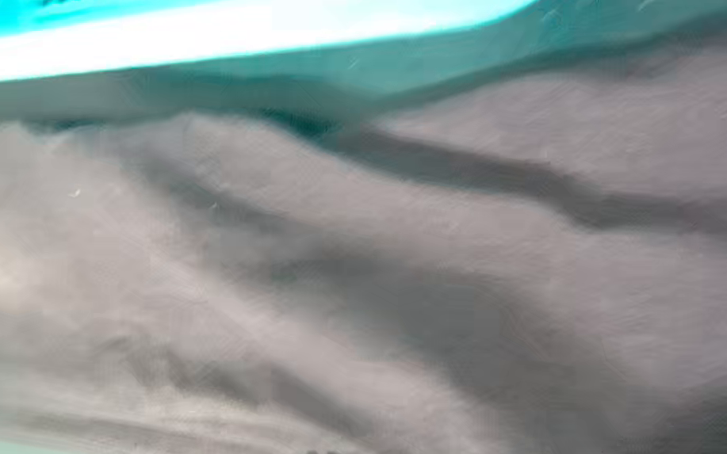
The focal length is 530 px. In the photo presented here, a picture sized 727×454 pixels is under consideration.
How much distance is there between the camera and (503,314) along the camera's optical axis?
0.221 meters

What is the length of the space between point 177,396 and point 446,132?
19.9 centimetres

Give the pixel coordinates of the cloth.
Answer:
(564,195)

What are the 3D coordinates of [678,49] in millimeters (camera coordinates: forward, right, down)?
(188, 103, -56)

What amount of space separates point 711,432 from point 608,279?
0.189 ft

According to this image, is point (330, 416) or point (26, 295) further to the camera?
point (26, 295)

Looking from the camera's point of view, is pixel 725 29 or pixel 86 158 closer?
pixel 725 29

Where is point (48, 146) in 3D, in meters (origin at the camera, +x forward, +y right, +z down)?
(0.304, -0.194, -0.046)

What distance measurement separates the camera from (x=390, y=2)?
11.8 cm

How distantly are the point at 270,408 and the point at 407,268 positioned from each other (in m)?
0.102

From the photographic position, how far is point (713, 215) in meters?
0.192

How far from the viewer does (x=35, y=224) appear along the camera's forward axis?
315mm

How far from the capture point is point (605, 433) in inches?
8.52

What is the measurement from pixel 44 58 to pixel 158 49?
0.050m

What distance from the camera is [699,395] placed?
0.203 meters

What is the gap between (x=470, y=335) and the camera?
227 millimetres

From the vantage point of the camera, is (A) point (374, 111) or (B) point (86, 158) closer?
(A) point (374, 111)

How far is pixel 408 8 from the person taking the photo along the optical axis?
117 millimetres
